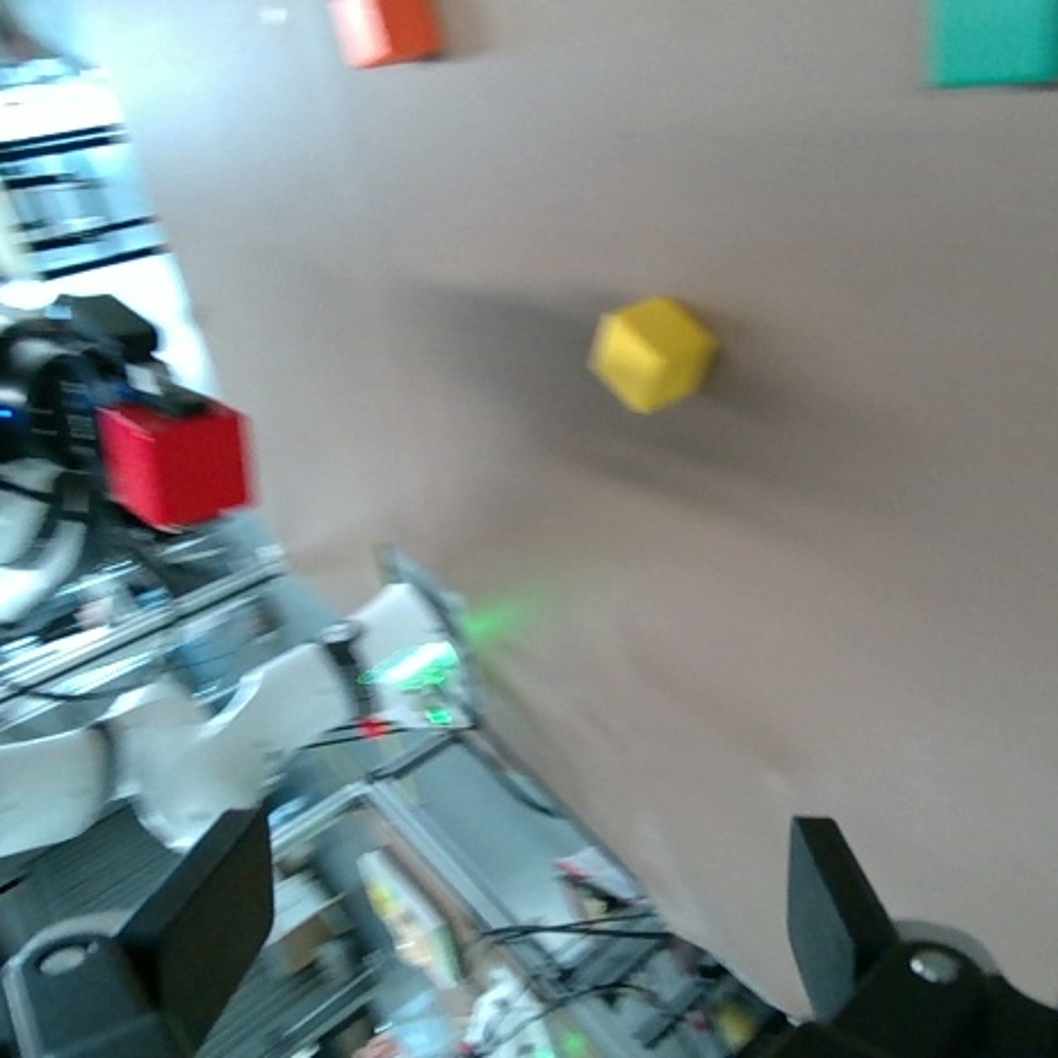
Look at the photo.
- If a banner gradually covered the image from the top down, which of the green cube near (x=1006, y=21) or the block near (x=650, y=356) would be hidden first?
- The green cube.
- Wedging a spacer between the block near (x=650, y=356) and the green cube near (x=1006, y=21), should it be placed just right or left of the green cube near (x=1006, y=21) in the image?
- Left.
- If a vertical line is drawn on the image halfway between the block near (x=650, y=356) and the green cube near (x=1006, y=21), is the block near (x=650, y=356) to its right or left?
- Left.
